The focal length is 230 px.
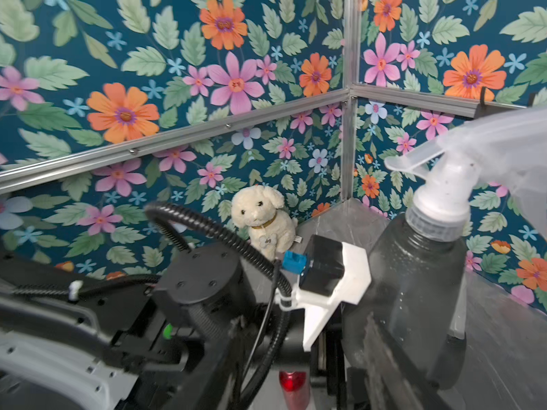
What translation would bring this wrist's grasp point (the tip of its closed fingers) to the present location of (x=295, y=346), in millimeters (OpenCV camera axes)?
(8, 59, 93)

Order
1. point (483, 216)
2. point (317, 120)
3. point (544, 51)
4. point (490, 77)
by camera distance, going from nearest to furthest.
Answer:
point (544, 51) → point (490, 77) → point (483, 216) → point (317, 120)

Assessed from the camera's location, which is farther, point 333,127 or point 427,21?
point 333,127

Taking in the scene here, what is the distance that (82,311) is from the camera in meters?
0.230

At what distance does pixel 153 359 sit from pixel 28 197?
0.480 metres

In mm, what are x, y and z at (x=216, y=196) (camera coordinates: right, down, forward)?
(-159, -25, 689)

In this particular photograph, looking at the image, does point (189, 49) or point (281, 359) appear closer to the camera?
point (281, 359)

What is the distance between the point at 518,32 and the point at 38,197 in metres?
0.952

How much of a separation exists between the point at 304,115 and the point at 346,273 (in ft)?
2.086

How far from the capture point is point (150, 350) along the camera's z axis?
217mm

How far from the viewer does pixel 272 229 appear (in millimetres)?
696

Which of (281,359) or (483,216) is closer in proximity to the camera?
(281,359)

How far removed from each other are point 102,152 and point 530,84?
83.2 cm

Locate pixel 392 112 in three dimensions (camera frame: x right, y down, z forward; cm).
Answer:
(35.8, -25.7, 64.8)

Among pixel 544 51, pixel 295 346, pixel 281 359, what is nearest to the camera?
pixel 281 359

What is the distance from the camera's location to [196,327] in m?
0.187

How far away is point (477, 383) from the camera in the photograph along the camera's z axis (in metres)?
0.408

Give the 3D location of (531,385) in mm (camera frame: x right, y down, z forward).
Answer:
(483, 319, 389)

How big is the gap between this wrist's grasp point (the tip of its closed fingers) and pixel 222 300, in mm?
104

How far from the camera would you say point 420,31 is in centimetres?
50.8

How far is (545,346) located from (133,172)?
958 mm

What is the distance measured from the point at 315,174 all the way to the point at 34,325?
741 millimetres

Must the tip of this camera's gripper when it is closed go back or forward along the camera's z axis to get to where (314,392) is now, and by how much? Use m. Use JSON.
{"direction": "back", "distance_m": 0.033}

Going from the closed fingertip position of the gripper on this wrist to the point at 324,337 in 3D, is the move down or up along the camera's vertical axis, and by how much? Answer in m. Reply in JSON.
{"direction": "down", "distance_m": 0.059}

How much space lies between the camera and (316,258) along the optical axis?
0.166 m

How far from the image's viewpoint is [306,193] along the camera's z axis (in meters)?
0.858

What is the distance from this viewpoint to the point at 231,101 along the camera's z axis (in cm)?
59.2
